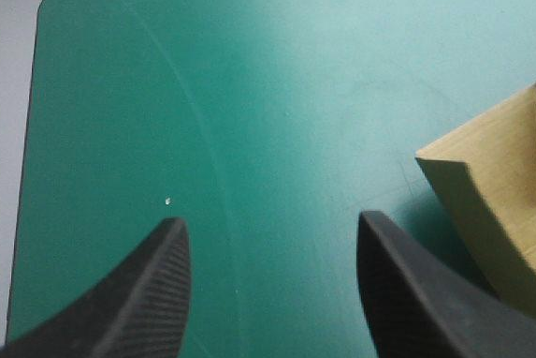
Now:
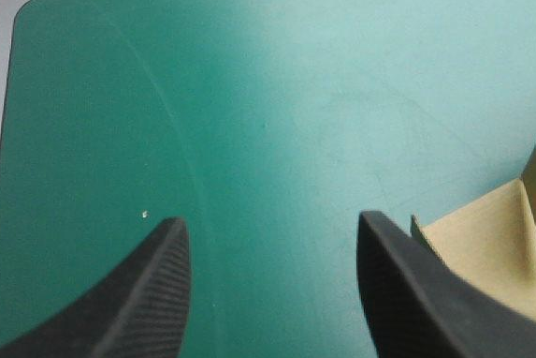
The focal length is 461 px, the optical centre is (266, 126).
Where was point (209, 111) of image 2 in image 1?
[230, 101]
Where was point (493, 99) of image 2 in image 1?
[521, 86]
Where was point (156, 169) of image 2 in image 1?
[179, 158]
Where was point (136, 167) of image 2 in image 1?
[159, 156]
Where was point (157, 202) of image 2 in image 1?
[180, 193]
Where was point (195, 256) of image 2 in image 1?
[218, 244]
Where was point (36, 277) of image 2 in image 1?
[64, 264]
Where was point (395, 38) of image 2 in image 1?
[419, 25]
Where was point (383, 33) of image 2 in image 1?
[407, 19]
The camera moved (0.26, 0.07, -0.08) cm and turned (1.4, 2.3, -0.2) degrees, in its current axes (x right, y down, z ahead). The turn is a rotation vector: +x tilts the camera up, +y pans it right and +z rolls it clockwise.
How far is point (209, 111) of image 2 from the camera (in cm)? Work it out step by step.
Same point in image 1: (230, 101)
Lens distortion: small
Without the rotation = (230, 101) rotated by (-1.4, -2.3, 0.2) degrees = (211, 112)
Shift in x = 211 − 209 = 2 px, too small to triangulate
Depth ≈ 45.9 cm
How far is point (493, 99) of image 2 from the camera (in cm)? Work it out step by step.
Same point in image 1: (521, 86)
Lens distortion: small
Without the rotation = (521, 86) rotated by (-1.4, -2.3, 0.2) degrees = (497, 99)
Shift in x = 497 − 493 = 4 px, too small to triangulate
Depth ≈ 42.0 cm
